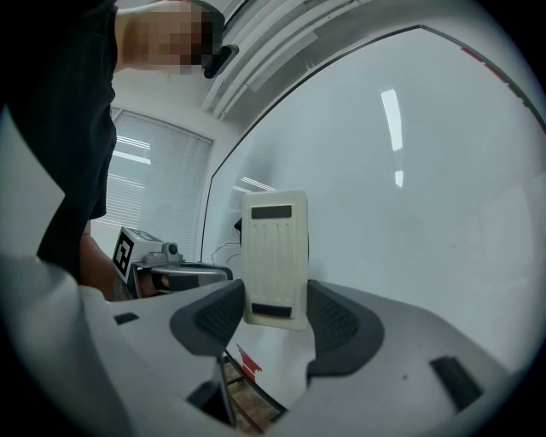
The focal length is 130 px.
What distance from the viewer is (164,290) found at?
132 mm

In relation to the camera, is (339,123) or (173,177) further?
(173,177)

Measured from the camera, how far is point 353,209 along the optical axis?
157 millimetres

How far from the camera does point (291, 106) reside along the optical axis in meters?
0.312

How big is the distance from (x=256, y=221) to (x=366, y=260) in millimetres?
140

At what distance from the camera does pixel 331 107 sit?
20.5cm

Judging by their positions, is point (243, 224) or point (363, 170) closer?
point (243, 224)

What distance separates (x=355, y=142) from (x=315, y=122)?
4.67 inches

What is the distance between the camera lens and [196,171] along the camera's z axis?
46.73 inches

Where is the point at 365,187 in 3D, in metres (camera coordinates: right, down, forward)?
(0.122, -0.040, 0.148)

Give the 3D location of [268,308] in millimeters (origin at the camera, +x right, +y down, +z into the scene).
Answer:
(-4, 67, 84)

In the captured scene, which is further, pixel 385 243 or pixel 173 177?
pixel 173 177

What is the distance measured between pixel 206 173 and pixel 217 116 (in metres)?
0.872

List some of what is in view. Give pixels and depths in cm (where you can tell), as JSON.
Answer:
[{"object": "cream eraser", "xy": [275, 255], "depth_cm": 9.0}, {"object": "window blind", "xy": [144, 201]}]

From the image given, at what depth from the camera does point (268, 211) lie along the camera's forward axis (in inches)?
3.84

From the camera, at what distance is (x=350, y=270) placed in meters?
0.145

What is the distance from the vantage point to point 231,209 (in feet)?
1.547

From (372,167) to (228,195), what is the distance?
0.510 metres
